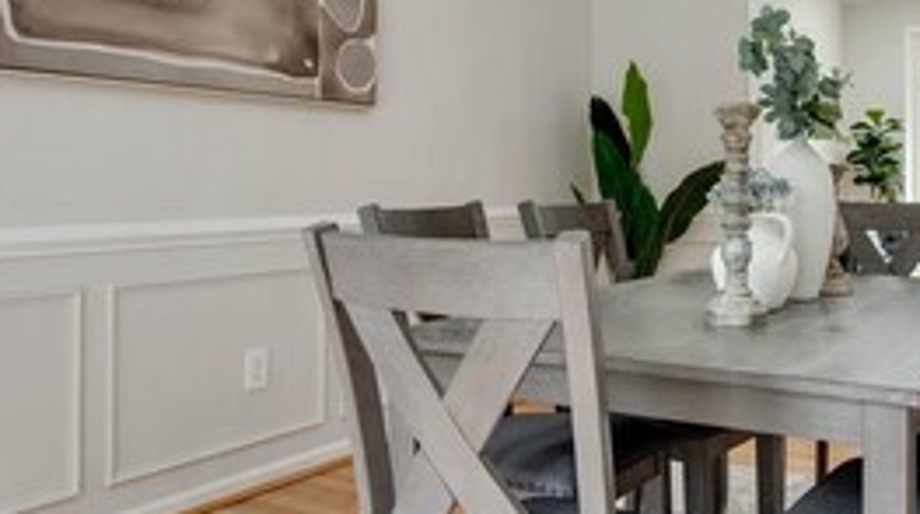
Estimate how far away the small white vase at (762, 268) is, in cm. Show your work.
Edge pixels: (764, 210), (764, 312)
Real span: about 19.7 cm
Span in pixels = 312 - 210 = 102 px
Focal length: about 1020 px
Distance = focal length * real span / span in pixels = 1020 * 19.7 / 102 = 197.0 cm
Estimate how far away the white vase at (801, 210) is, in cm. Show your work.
Edge pixels: (783, 140), (816, 297)
Real span: about 33.1 cm
Span in pixels = sqrt((816 - 783)^2 + (297 - 140)^2) = 160 px
Distance = focal length * real span / span in pixels = 1020 * 33.1 / 160 = 211.0 cm
